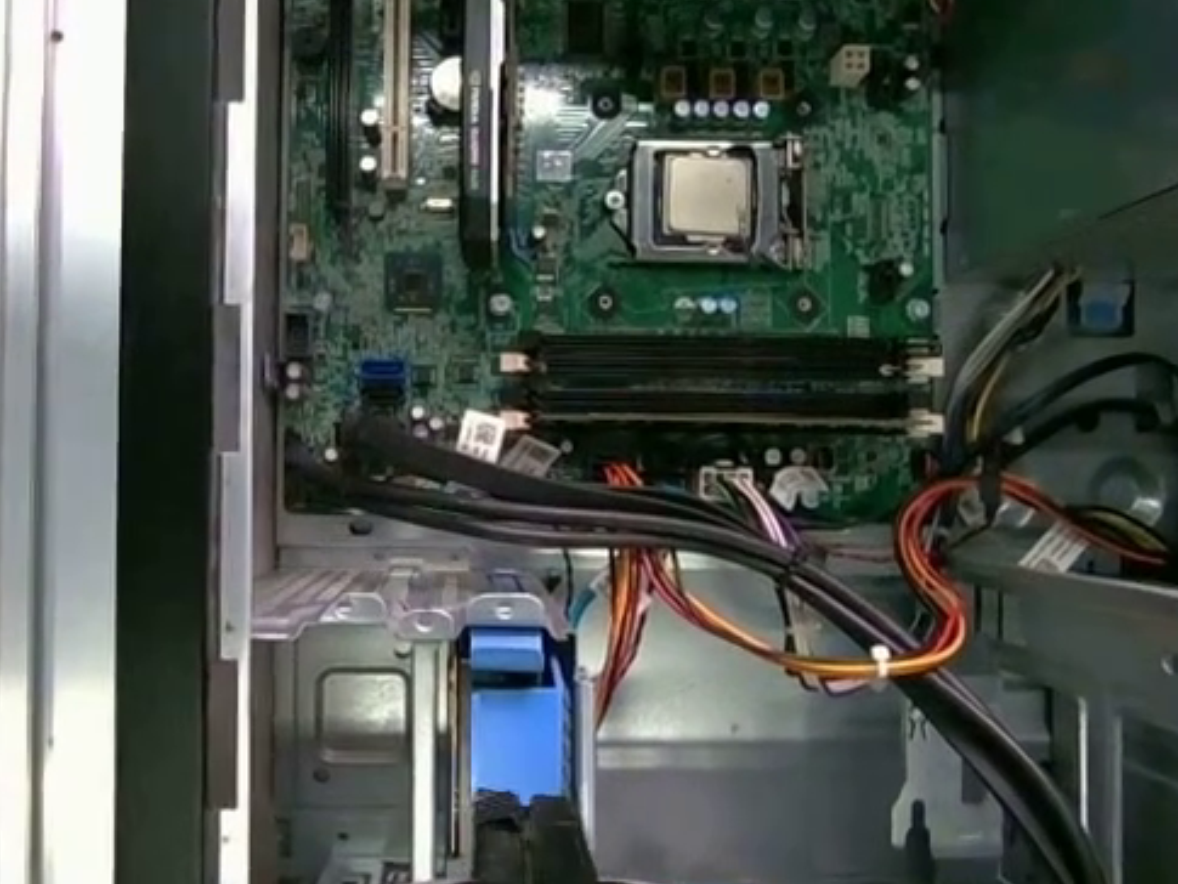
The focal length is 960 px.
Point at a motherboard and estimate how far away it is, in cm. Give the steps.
Location: (608, 144)
Edge pixels: (288, 178), (932, 197)
Apparent size = sqrt((932 - 288)**2 + (197 - 178)**2) = 644 px
Physical size ~ 24.3 cm
Depth = focal length * physical size / apparent size = 960 * 24.3 / 644 = 36.2 cm
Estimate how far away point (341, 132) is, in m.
0.353
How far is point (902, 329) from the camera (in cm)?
35.8
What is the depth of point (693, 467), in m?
0.343
